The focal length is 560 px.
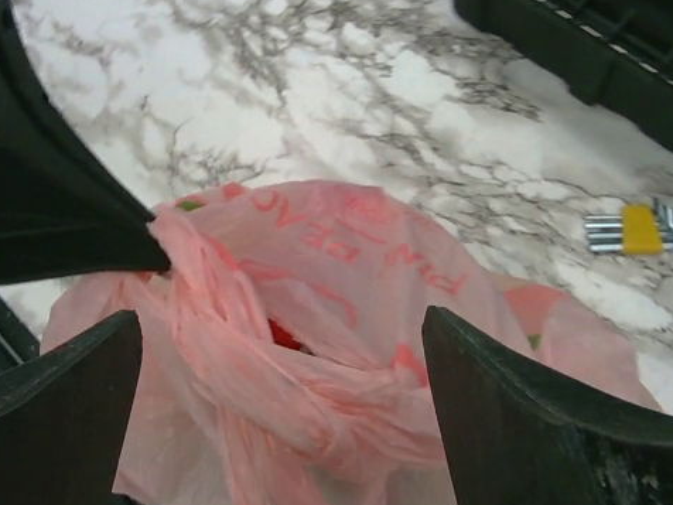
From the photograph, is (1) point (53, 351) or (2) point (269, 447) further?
(2) point (269, 447)

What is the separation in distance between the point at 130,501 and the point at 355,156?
0.309m

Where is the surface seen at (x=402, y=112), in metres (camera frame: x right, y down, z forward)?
(0.051, -0.110, 0.440)

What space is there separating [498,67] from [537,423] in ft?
1.326

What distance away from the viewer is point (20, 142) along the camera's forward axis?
184 mm

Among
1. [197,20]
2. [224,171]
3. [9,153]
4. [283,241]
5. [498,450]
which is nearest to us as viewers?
[498,450]

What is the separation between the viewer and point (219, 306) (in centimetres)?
20.8

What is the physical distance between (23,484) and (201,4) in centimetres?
52.1

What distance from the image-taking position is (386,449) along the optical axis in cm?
19.3

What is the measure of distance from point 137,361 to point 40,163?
95 millimetres

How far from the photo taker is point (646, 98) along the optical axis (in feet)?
1.177

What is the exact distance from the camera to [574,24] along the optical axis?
1.037 ft

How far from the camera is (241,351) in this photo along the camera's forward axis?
0.195m

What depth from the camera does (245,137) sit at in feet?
1.522

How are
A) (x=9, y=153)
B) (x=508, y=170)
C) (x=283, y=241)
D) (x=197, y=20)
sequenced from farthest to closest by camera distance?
(x=197, y=20) > (x=508, y=170) > (x=283, y=241) > (x=9, y=153)

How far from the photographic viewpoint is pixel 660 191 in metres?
0.382

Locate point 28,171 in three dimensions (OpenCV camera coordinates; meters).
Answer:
(-0.112, -0.029, 0.194)

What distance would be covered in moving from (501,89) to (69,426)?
0.404m

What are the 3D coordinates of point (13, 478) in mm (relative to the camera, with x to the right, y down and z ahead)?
(-48, 34, 80)

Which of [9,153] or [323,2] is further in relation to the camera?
[323,2]

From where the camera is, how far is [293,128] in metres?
0.457

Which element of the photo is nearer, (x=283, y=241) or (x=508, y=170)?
(x=283, y=241)

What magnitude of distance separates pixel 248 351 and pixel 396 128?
28.7cm
